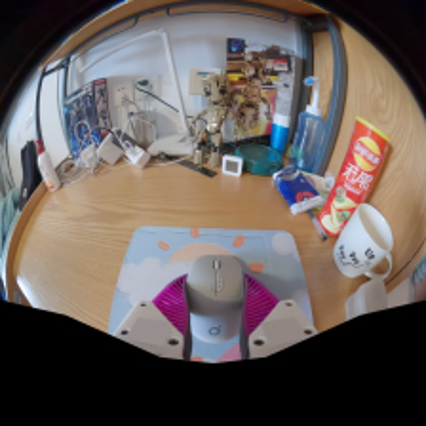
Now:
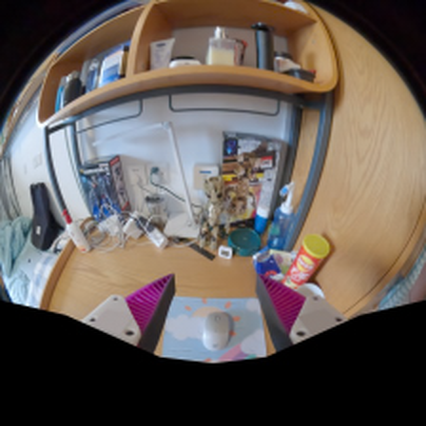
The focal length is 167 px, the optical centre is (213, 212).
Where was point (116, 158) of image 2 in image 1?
[102, 80]
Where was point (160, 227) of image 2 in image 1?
[144, 146]
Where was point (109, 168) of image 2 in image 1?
[92, 88]
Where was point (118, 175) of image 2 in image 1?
[102, 97]
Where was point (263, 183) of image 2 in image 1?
[279, 88]
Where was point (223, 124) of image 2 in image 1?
[226, 34]
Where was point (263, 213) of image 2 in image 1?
[282, 121]
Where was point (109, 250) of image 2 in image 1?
[78, 181]
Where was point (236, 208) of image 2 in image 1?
[246, 118]
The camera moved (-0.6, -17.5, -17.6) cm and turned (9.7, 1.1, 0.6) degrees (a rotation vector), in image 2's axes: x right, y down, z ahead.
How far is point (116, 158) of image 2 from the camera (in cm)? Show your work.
Same point in image 1: (102, 80)
Lens distortion: too large to triangulate
Depth by eye ≈ 55.3 cm
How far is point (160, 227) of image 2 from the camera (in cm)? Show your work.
Same point in image 1: (144, 146)
Lens distortion: too large to triangulate
Depth by eye ≈ 66.5 cm
